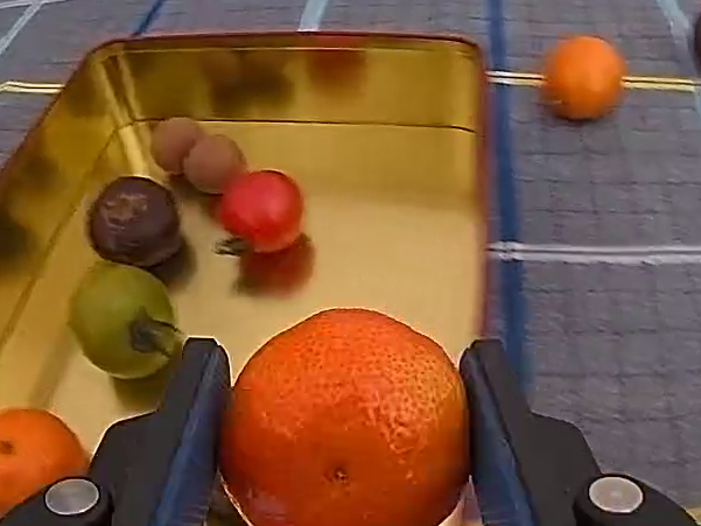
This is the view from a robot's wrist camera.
[request] A vertical partition drawn in the image halfway between the red tomato near column 264, row 209 and the green fruit near column 120, row 337 splits the picture in two. Which part holds the red tomato near column 264, row 209: left or right?
[reply] Right.
[request] Which would be the incorrect pick if the instruction was 'take the one on the left in this view', the dark fruit near column 132, row 221 or the red tomato near column 264, row 209?
[reply] The red tomato.
[request] Which half of the photo would a careless crop have to discard to lose the dark fruit near column 132, row 221, left or right?
[reply] Left.
